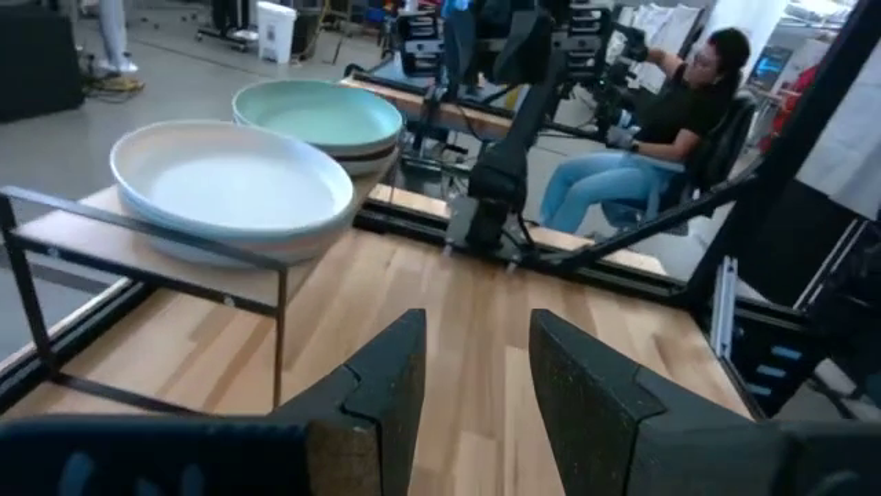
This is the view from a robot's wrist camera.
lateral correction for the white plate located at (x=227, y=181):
left
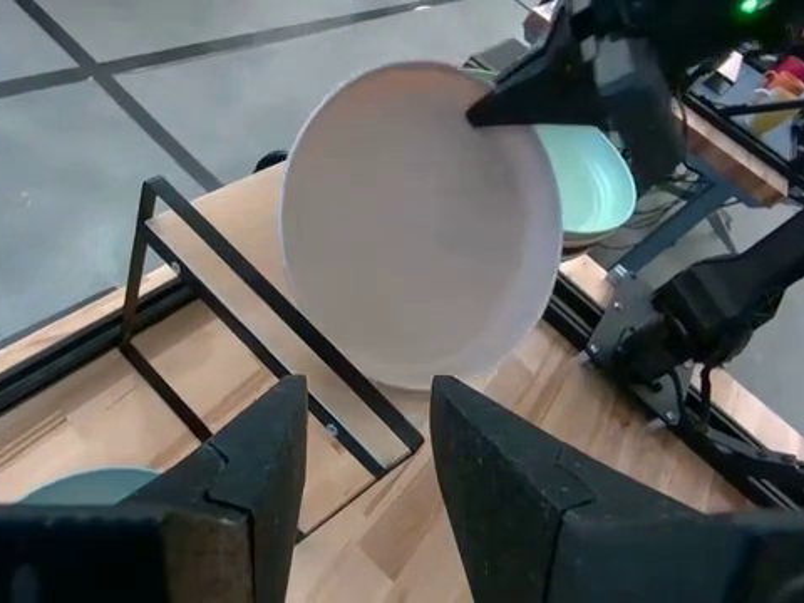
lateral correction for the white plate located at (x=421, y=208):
right
